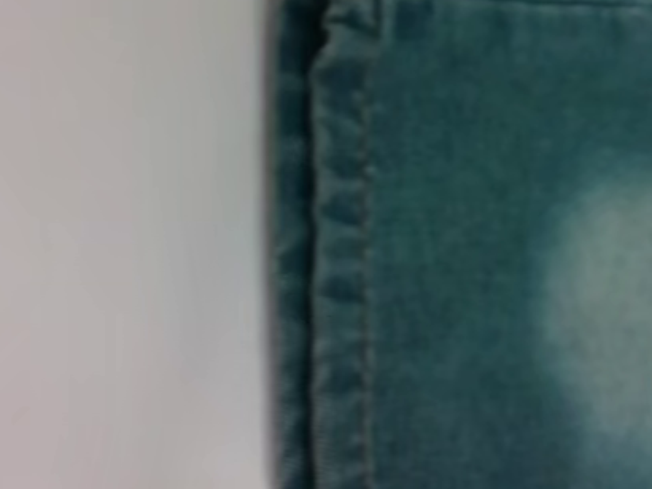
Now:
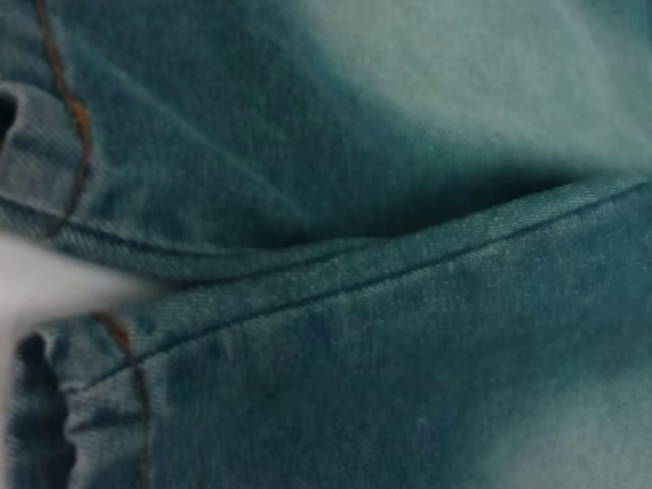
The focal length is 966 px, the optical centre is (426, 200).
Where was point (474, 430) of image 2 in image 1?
[582, 168]
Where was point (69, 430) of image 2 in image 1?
[326, 19]
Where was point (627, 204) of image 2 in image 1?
out of view
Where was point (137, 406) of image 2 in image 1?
[373, 23]
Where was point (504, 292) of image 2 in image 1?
[638, 52]
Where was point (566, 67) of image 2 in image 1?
out of view
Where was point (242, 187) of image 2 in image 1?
out of view
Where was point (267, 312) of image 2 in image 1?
out of view
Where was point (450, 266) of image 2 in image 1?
[605, 12]
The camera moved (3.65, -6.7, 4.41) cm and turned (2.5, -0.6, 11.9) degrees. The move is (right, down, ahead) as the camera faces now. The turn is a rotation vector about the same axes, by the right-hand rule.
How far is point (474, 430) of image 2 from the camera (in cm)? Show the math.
Same point in image 1: (582, 168)
Lens distortion: small
Without the rotation = (582, 168) rotated by (-2.5, 0.6, -11.9) degrees = (587, 177)
Parallax in y = 177 - 430 = -253 px
Pixels from centre = 177 - 200 = -23 px
Depth = (focal length * move down - pixels from centre * move ahead) / parallax = (966 * (-6.7) - (-23) * 4.41) / (-253) = (-6472.2 - (-101.43)) / (-253) = -6370.77 / (-253) = 25.2 cm
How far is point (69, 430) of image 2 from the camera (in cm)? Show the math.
Same point in image 1: (326, 19)
Lens distortion: small
Without the rotation = (326, 19) rotated by (-2.5, 0.6, -11.9) degrees = (306, 85)
Parallax in y = 85 - 430 = -345 px
Pixels from centre = 85 - 200 = -115 px
Depth = (focal length * move down - pixels from centre * move ahead) / parallax = (966 * (-6.7) - (-115) * 4.41) / (-345) = (-6472.2 - (-507.15)) / (-345) = -5965.05 / (-345) = 17.3 cm
